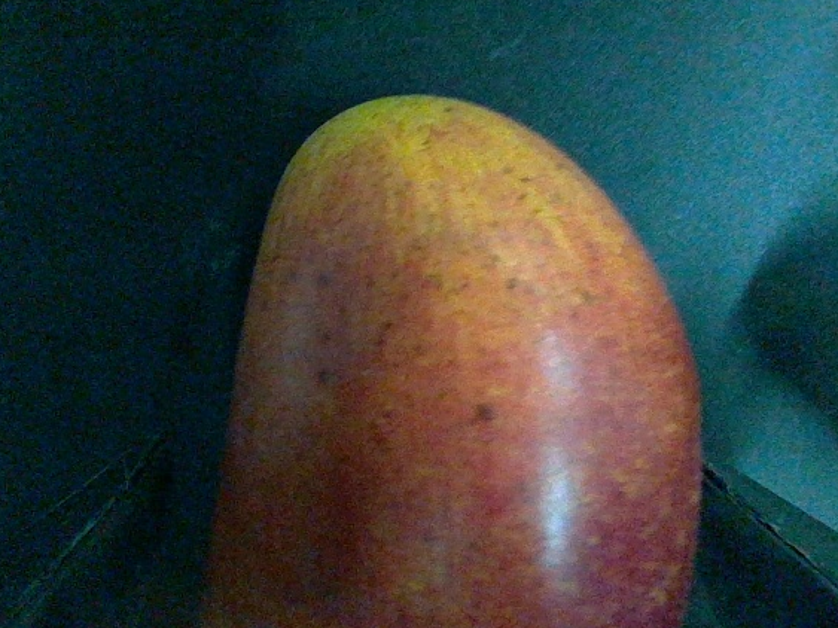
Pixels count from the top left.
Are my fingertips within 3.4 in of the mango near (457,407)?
Yep
